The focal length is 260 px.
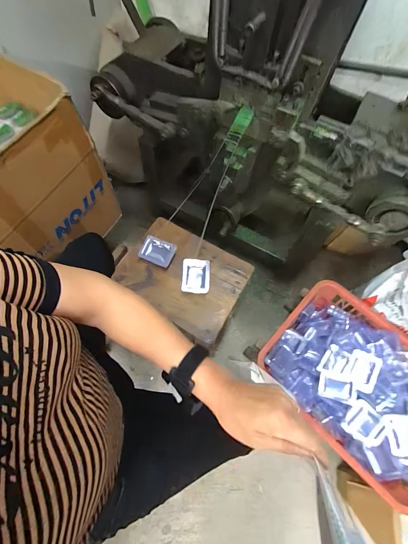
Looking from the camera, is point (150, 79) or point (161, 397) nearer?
point (161, 397)

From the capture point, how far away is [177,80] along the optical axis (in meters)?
0.753

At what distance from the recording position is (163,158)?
1299 millimetres

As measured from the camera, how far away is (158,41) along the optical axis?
2.434 ft

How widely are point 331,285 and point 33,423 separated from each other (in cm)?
84.0

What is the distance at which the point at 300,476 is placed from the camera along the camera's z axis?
2.949 ft

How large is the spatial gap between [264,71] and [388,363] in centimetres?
81.3

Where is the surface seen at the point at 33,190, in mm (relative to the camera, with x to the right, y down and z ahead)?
(-409, -194, 619)

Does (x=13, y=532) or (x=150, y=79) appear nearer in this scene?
(x=13, y=532)

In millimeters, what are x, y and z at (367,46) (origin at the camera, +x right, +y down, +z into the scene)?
(543, -754, 913)

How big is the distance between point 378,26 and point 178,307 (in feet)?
3.556

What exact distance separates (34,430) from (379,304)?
90.9 cm

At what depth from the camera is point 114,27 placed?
111.2 centimetres

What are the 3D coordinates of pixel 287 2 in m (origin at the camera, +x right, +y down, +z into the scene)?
(0.143, -0.464, 0.466)

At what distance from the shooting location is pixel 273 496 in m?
0.902

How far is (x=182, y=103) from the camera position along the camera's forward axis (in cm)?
71.9

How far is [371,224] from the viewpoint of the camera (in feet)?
2.338

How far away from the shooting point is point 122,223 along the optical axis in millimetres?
1285

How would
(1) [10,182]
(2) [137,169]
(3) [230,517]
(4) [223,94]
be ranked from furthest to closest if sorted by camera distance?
(2) [137,169] > (3) [230,517] > (4) [223,94] > (1) [10,182]

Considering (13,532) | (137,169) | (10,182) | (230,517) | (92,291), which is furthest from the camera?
(137,169)

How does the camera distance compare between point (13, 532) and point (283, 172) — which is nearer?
point (13, 532)

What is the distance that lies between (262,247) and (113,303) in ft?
2.750
